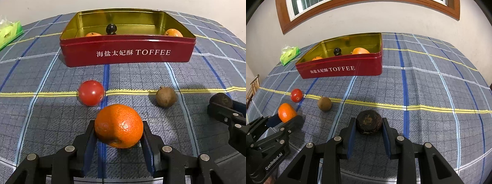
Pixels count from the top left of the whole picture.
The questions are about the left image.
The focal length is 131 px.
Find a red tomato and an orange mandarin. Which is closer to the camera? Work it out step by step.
Red tomato: at (91, 93), depth ≈ 14.4 cm
Orange mandarin: at (119, 125), depth ≈ 9.1 cm
Compare the depths: 9.1 < 14.4
Closer to the camera: orange mandarin
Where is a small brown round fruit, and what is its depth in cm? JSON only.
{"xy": [166, 97], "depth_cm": 14.6}
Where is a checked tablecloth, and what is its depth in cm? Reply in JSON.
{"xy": [10, 116], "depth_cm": 14.2}
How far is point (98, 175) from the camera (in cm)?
10.4
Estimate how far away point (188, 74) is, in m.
0.199
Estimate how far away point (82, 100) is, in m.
0.146
